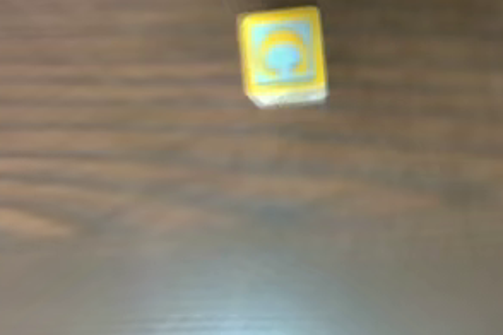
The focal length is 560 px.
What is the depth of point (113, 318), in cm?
25.1
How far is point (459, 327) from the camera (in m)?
0.249
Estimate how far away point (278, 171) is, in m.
0.243
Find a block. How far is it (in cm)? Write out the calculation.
Position in the image: (279, 33)
Endpoints: (241, 62), (323, 53)
Size in pixels = sqrt((323 - 241)**2 + (62 - 53)**2) = 82 px
Actual size ~ 3.1 cm
Distance = focal length * actual size / size in pixels = 560 * 3.1 / 82 = 21.2 cm
